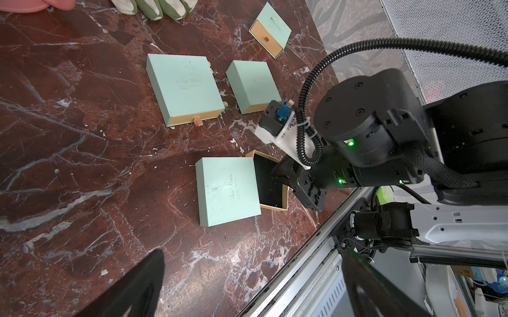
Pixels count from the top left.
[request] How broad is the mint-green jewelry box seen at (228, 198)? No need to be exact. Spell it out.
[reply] four inches
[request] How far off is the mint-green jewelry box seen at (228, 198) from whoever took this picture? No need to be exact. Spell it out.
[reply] eleven inches
